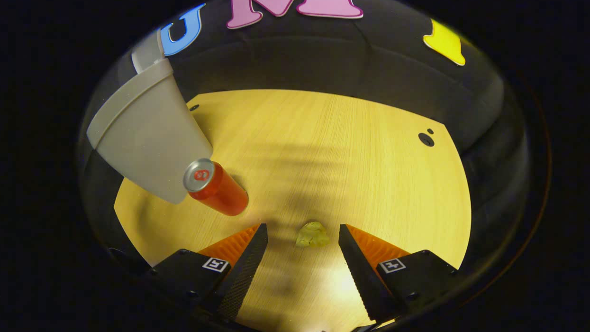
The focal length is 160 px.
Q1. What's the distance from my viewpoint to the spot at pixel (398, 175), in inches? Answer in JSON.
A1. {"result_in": 10.8}

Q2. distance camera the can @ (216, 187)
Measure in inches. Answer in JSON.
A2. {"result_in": 6.4}

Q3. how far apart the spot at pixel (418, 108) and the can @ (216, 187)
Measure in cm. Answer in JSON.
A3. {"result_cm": 65.8}

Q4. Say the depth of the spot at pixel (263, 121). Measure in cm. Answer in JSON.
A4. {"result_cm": 41.0}

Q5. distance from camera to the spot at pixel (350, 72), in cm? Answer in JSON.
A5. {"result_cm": 36.8}

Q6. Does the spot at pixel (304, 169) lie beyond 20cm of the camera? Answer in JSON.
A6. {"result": true}

